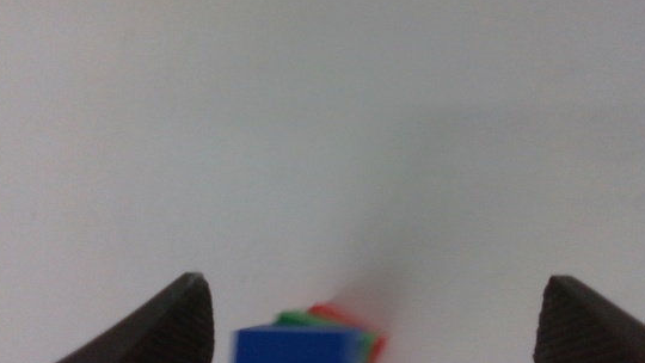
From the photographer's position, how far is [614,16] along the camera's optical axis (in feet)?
1.310

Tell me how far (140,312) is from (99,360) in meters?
0.017

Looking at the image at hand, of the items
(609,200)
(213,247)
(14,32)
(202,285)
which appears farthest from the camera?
(14,32)

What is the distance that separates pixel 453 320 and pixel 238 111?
0.228 meters

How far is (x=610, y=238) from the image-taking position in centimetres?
36.7

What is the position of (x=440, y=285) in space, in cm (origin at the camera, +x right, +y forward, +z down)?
(8.3, 38.1, 7.4)

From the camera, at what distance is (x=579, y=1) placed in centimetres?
40.6

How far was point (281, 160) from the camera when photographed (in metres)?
0.420

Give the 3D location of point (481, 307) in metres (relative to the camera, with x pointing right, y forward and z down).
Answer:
(0.110, 0.373, 0.087)

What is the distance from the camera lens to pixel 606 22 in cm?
39.9

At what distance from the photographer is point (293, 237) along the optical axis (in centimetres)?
40.5

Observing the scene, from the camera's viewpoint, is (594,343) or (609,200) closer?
(594,343)

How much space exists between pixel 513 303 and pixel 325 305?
0.131m

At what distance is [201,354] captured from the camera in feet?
0.375

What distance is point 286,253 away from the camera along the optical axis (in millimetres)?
404

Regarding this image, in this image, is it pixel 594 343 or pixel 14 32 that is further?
pixel 14 32

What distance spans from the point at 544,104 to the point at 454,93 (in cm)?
6.6

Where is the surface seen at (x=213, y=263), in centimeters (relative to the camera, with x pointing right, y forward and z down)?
(-8.2, 41.2, 6.1)

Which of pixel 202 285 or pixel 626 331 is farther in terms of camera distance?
pixel 202 285

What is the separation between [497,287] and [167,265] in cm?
24.3

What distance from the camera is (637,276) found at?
1.178 ft

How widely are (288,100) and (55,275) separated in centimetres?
22.4

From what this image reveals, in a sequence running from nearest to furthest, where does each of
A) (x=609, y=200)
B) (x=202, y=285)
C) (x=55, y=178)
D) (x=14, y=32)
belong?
(x=202, y=285) < (x=609, y=200) < (x=55, y=178) < (x=14, y=32)
